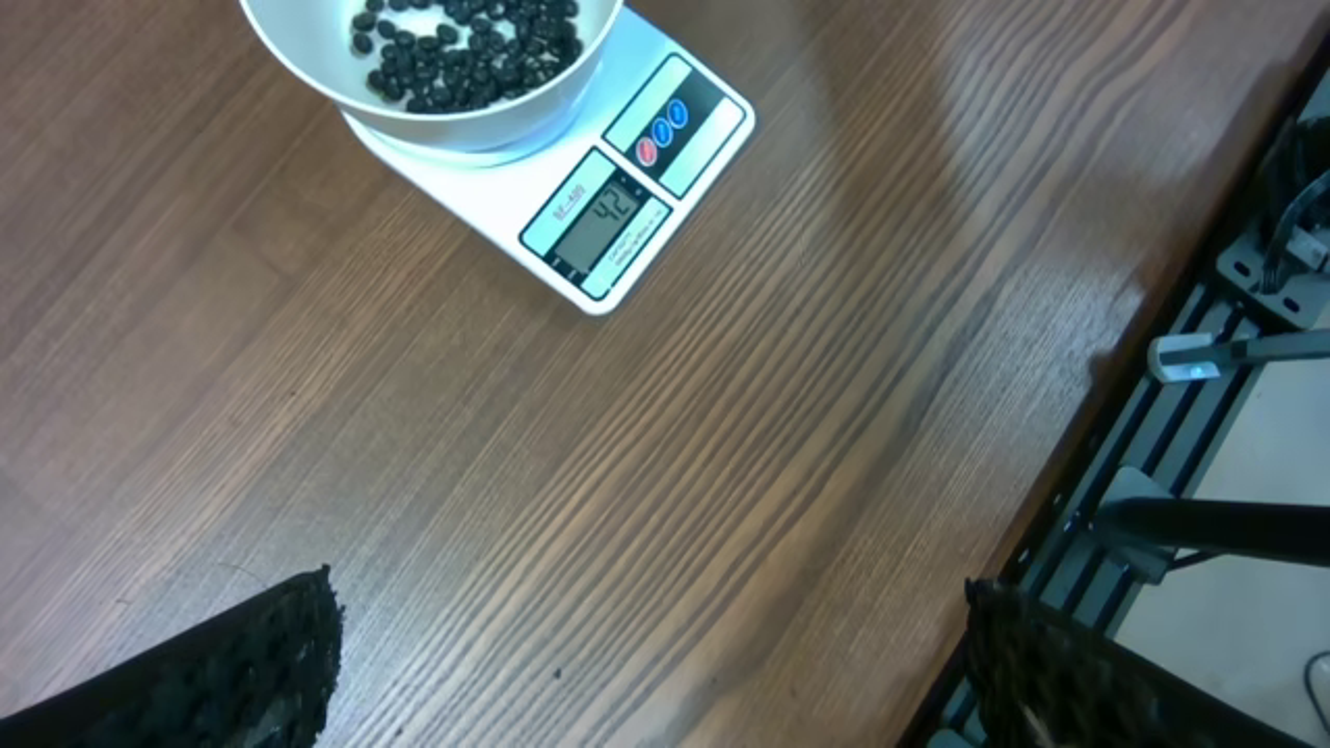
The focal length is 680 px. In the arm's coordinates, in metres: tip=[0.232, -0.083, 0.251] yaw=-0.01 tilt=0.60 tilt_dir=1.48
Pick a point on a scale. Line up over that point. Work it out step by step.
Scale: at (578, 196)
Spot straight below the gripper: (633, 509)
Gap right in the image ≈ -0.033 m
Gap up in the image ≈ 0.164 m
Image right, in the arm's axes = (cos(yaw), sin(yaw)) = (cos(-0.01), sin(-0.01)) = (1.000, -0.010)
Image up, in the arm's axes = (-sin(yaw), cos(yaw)) = (0.010, 1.000)
Move = gap right · image right + gap up · image up = -0.033 · (1.000, -0.010) + 0.164 · (0.010, 1.000) = (-0.031, 0.164) m
New position = tip + move = (0.232, -0.083) + (-0.031, 0.164) = (0.201, 0.081) m
Length of the move = √((-0.031)² + 0.164²) = 0.167 m
Lined up already (within 0.02 m)? 0.167 ≥ 0.02, so no
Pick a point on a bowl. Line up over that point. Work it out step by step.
Bowl: at (302, 50)
Spot straight below the gripper: (633, 509)
Gap right in the image ≈ -0.151 m
Gap up in the image ≈ 0.200 m
Image right, in the arm's axes = (cos(yaw), sin(yaw)) = (cos(-0.01), sin(-0.01)) = (1.000, -0.010)
Image up, in the arm's axes = (-sin(yaw), cos(yaw)) = (0.010, 1.000)
Move = gap right · image right + gap up · image up = -0.151 · (1.000, -0.010) + 0.200 · (0.010, 1.000) = (-0.149, 0.202) m
New position = tip + move = (0.232, -0.083) + (-0.149, 0.202) = (0.083, 0.119) m
Length of the move = √((-0.149)² + 0.202²) = 0.251 m
Lined up already (within 0.02 m)? 0.251 ≥ 0.02, so no
